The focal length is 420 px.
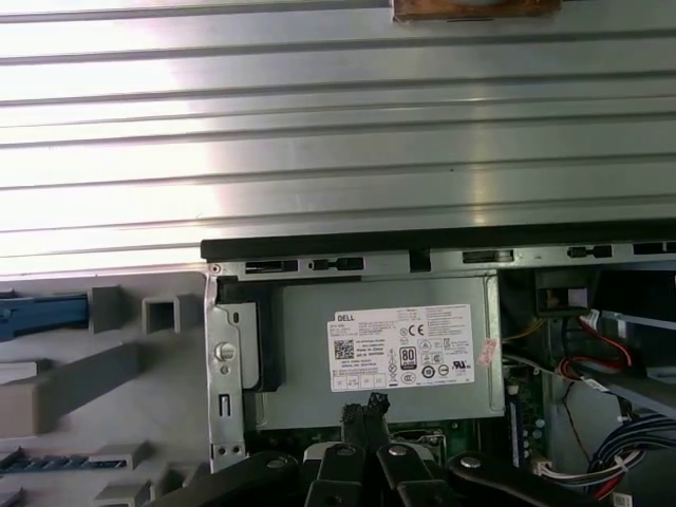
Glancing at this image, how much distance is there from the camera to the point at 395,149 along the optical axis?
1.264 feet

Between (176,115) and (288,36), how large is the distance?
12.6 cm

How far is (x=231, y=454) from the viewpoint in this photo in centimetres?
20.6

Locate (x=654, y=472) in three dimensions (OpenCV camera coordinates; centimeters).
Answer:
(28.9, 19.4, 37.7)

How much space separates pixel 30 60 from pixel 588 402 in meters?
0.591

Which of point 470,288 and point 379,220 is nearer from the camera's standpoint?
point 470,288

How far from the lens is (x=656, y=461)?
14.94 inches

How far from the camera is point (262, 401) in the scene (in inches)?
8.66

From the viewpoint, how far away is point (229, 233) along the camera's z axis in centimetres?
38.0

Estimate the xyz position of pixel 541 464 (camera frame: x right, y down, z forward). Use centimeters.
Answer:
(17.0, 17.0, 34.3)

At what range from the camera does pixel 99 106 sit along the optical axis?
1.246ft

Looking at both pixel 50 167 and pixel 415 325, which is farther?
pixel 50 167

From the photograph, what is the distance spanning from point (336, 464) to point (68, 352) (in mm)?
354

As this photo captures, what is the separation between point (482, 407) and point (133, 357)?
290 mm

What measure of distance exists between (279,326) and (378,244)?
0.068 m

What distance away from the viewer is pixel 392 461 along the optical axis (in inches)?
4.20

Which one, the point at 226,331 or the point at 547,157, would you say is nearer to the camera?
the point at 226,331

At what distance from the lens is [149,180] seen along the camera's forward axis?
38.0 cm

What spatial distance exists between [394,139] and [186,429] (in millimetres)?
320

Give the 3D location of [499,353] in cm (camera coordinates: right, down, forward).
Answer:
(8.7, 5.0, 22.4)

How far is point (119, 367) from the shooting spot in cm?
33.7
